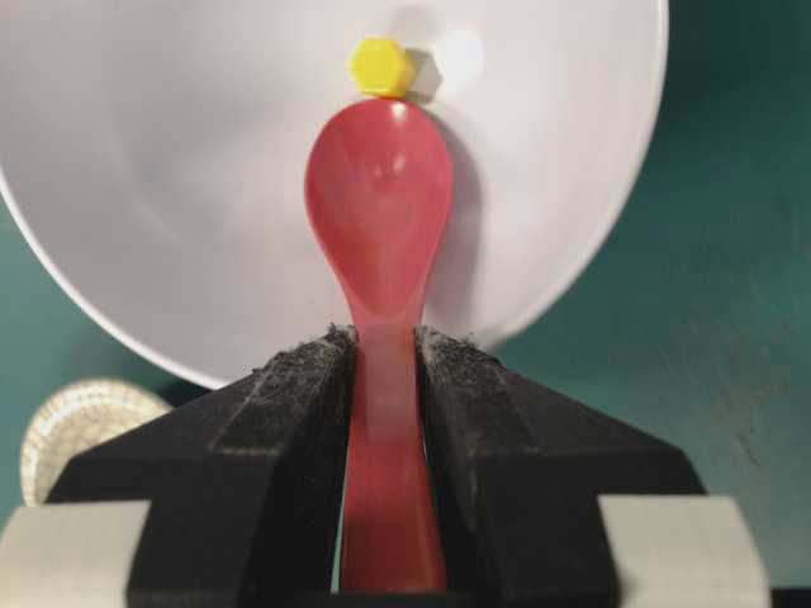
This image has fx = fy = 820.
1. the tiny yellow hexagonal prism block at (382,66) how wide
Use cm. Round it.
approx. 2 centimeters
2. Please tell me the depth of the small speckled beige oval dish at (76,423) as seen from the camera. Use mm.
approx. 248 millimeters
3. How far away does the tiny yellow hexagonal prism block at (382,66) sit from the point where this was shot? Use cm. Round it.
approx. 22 centimeters
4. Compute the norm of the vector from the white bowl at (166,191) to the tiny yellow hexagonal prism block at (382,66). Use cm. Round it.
approx. 7 centimeters
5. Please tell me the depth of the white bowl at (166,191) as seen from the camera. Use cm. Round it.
approx. 22 centimeters
